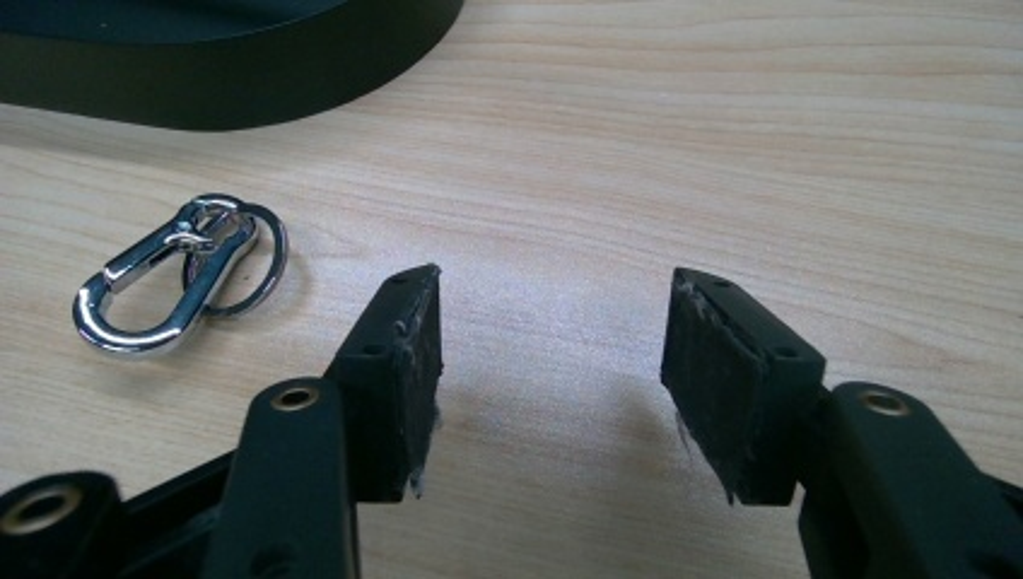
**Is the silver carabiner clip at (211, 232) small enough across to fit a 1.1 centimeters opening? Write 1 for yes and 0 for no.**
0

